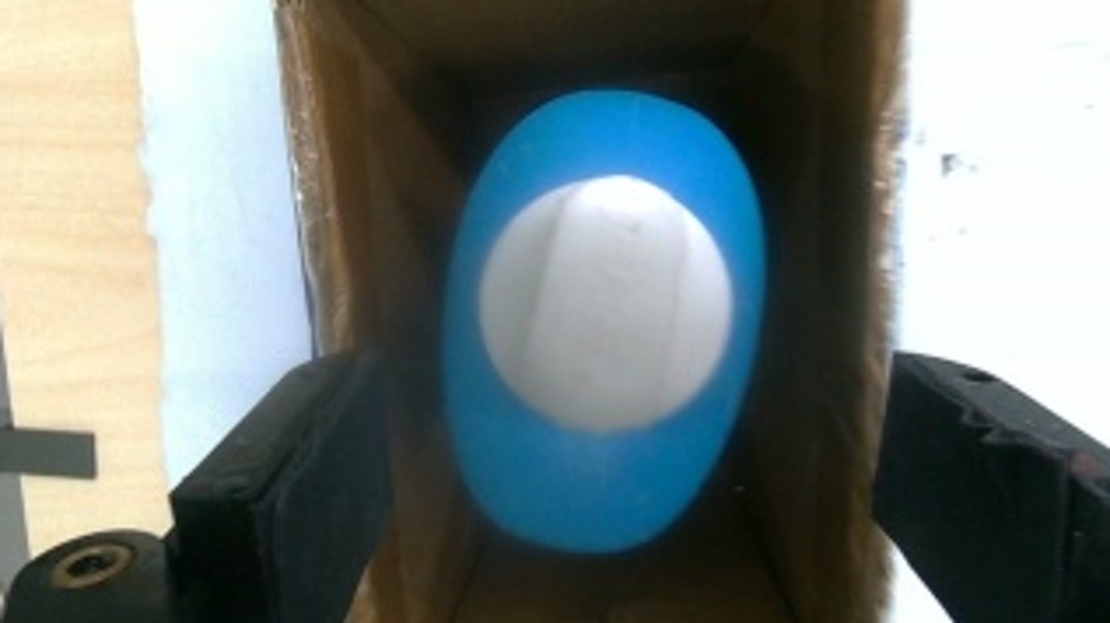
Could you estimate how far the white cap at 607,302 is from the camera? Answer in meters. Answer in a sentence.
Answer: Seen from the camera, the white cap at 607,302 lies at a depth of 0.092 meters.
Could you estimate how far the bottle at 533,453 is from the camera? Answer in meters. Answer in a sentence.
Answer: Seen from the camera, the bottle at 533,453 lies at a depth of 0.126 meters.
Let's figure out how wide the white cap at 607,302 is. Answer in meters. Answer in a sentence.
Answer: The breadth of the white cap at 607,302 is about 0.032 meters.
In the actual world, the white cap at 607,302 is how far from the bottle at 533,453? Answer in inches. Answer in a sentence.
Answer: The bottle at 533,453 lies at a distance from the white cap at 607,302 of about 1.6 inches.
